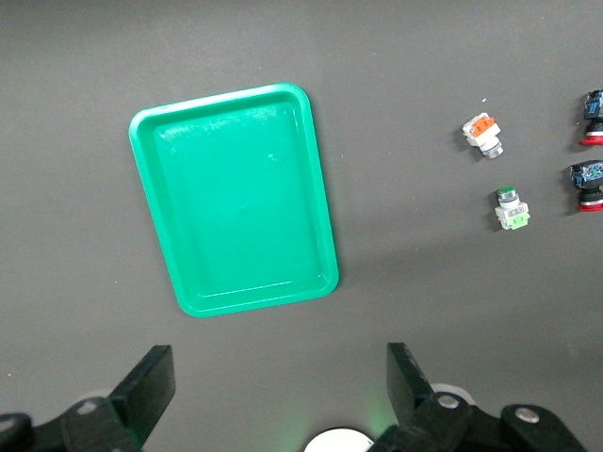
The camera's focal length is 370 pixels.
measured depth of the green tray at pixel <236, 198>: 22.7 inches.
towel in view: 0.
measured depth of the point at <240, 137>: 21.8 inches.
